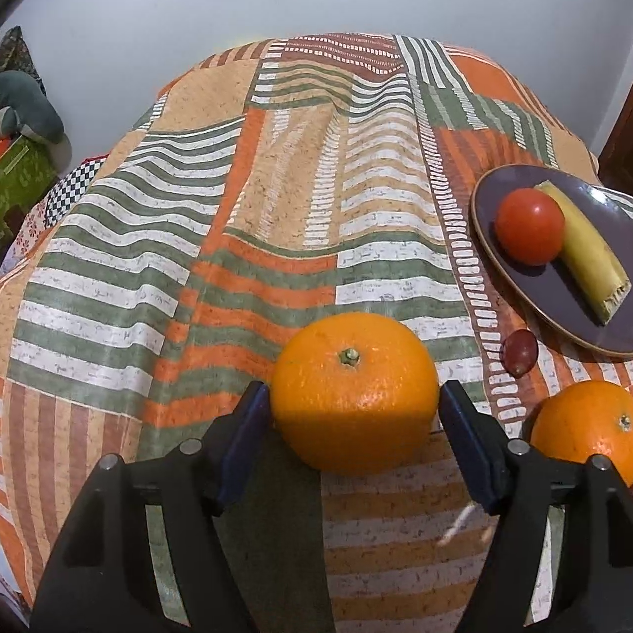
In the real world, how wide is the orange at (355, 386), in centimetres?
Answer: 6.1 centimetres
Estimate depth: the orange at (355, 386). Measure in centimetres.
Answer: 9.7 centimetres
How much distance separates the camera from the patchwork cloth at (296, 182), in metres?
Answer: 0.218 metres
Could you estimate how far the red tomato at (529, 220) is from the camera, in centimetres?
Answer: 15.9 centimetres
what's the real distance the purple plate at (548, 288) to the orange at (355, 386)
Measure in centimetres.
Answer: 15.3 centimetres
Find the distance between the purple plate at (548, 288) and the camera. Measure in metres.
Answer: 0.174 metres
